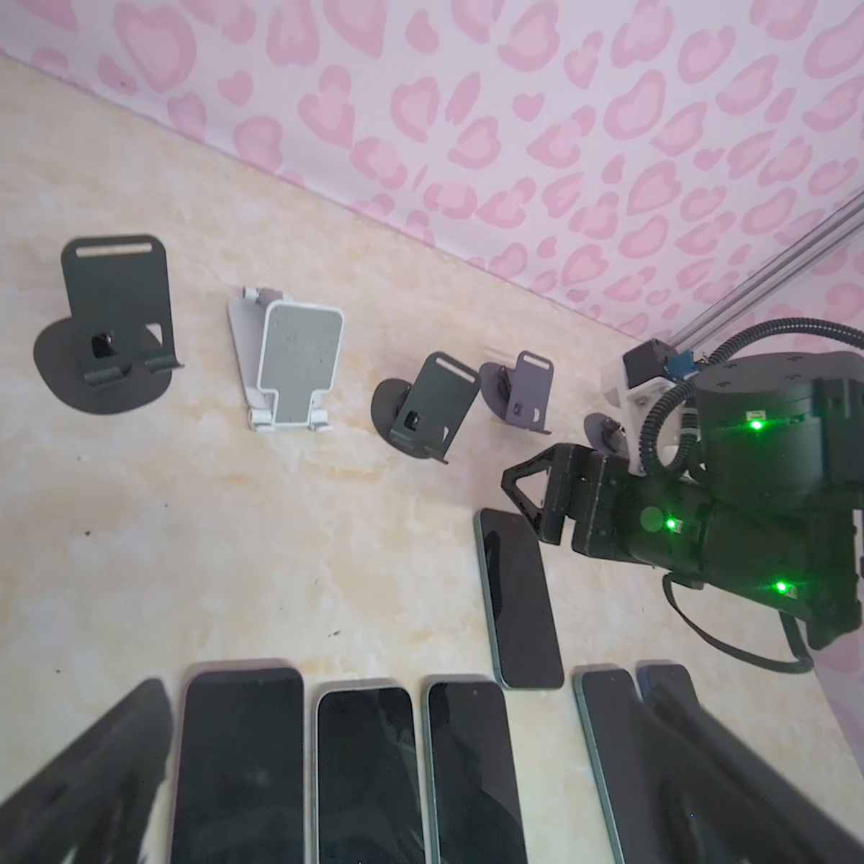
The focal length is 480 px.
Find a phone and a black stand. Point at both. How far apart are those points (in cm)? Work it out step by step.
Phone: at (528, 667), depth ≈ 40.8 cm
Black stand: at (417, 412), depth ≈ 43.0 cm
Gap across the image ≈ 22.3 cm
Depth gap = 43.0 - 40.8 = 2.2 cm
Distance = √(gap across the image² + depth gap²) = √(22.3² + 2.2²) = 22.4 cm
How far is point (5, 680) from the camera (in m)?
0.248
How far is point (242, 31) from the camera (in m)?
0.481
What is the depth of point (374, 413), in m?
0.463
